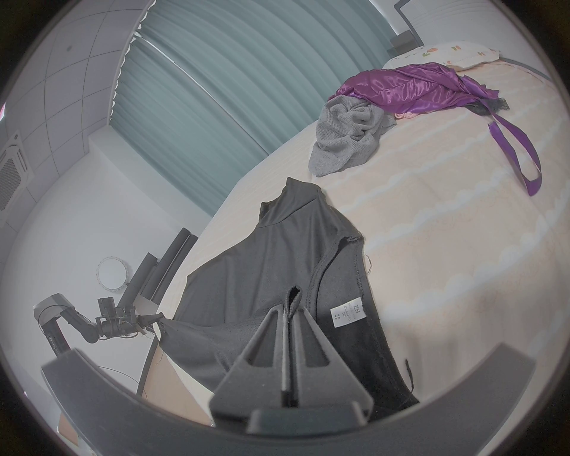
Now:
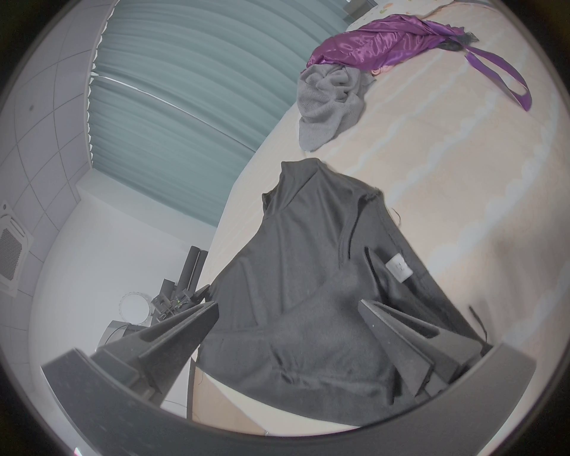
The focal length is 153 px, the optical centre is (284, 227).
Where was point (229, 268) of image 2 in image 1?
[213, 262]
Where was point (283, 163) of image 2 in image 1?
[289, 179]
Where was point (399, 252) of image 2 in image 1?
[361, 296]
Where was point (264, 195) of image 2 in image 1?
[263, 204]
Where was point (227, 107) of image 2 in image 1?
[254, 105]
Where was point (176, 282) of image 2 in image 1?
[159, 259]
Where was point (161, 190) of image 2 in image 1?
[169, 165]
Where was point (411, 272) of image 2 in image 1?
[364, 316]
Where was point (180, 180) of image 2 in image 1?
[190, 161]
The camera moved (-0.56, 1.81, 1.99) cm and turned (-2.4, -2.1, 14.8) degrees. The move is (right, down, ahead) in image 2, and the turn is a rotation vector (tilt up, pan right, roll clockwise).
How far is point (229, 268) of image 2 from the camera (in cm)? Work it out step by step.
Match in image 1: (213, 262)
Lens distortion: small
With the camera's turn undone = (213, 262) rotated by (2.4, 2.1, -14.8) degrees = (230, 271)
Shift in y = 271 − 268 = 3 px, too small to triangulate
Estimated depth ≈ 44.9 cm
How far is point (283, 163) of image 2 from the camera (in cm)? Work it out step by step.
Match in image 1: (289, 179)
Lens distortion: small
With the camera's turn undone = (289, 179) rotated by (2.4, 2.1, -14.8) degrees = (281, 172)
Shift in y = 172 − 163 = 9 px, too small to triangulate
Estimated depth ≈ 38.5 cm
